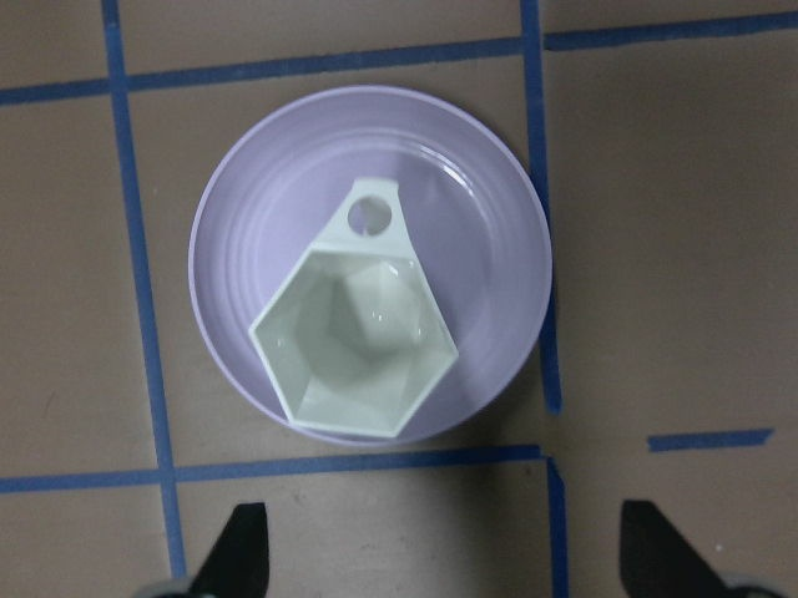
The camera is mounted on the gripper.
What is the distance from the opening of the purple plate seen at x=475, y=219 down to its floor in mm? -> 17 mm.
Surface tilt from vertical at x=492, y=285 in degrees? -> 73 degrees.
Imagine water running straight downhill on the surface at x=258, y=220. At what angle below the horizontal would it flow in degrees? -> 15 degrees.
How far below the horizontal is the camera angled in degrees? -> 82 degrees.
